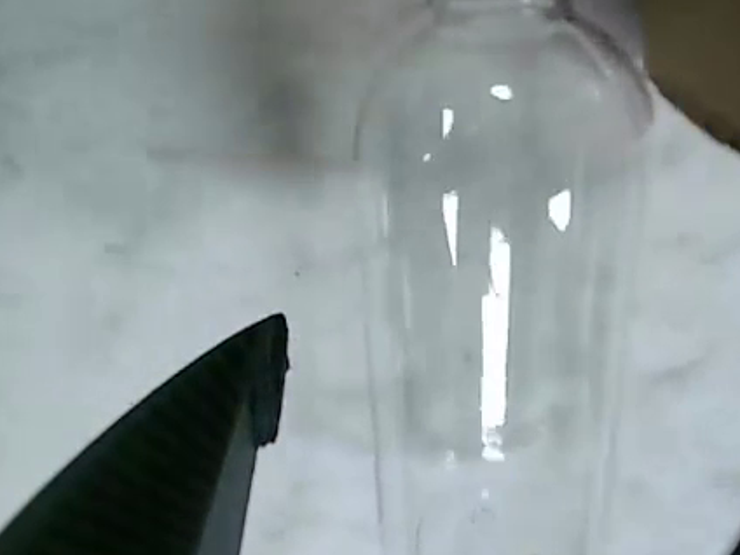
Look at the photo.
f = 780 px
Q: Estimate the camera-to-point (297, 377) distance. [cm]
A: 20.8
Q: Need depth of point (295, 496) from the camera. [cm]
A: 22.6
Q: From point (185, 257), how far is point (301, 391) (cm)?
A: 4.8
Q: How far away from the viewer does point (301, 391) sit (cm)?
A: 21.0
